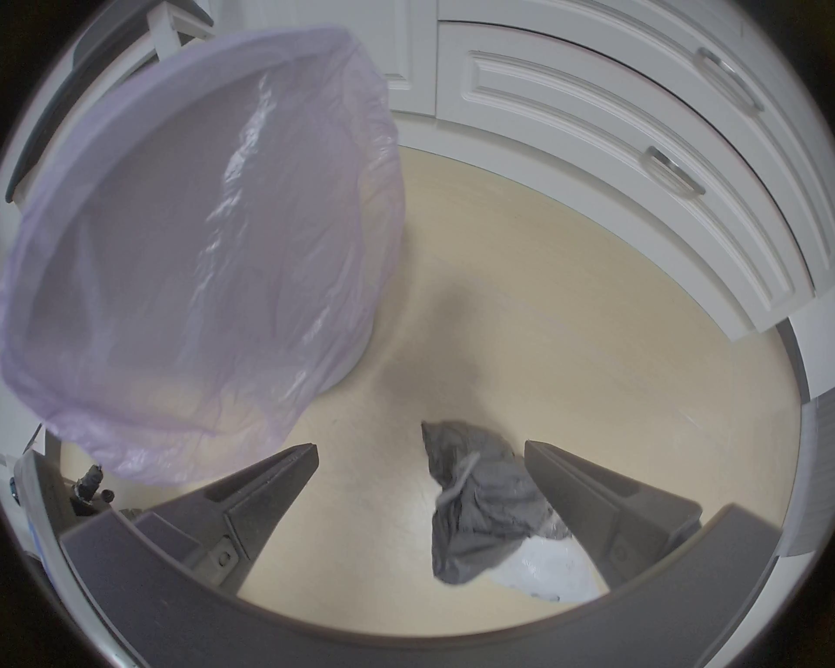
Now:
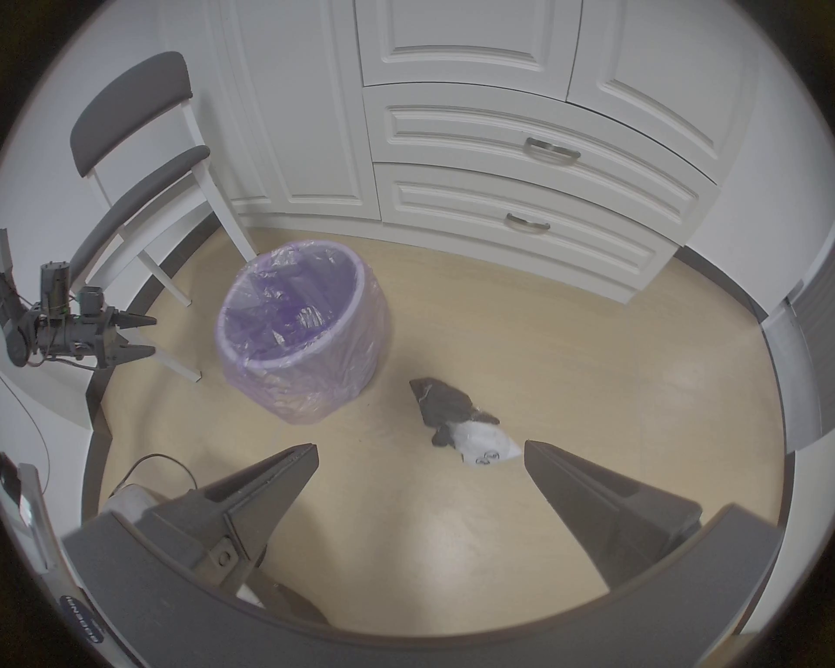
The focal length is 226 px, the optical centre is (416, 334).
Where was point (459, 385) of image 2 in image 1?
[519, 424]
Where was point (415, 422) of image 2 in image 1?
[415, 479]
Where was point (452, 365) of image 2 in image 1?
[515, 380]
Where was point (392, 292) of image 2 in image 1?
[429, 220]
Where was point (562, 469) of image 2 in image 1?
on the gripper
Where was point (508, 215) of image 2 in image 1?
[650, 149]
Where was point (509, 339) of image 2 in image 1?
[615, 354]
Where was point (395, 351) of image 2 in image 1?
[410, 324]
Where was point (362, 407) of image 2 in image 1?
[321, 421]
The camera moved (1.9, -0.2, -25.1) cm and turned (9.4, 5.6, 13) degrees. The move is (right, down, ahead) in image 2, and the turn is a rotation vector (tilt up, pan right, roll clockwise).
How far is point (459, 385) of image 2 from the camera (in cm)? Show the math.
Match in image 1: (519, 424)
Lens distortion: too large to triangulate
Estimated depth ≈ 45.6 cm
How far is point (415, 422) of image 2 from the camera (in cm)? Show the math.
Match in image 1: (415, 479)
Lens distortion: too large to triangulate
Estimated depth ≈ 42.1 cm
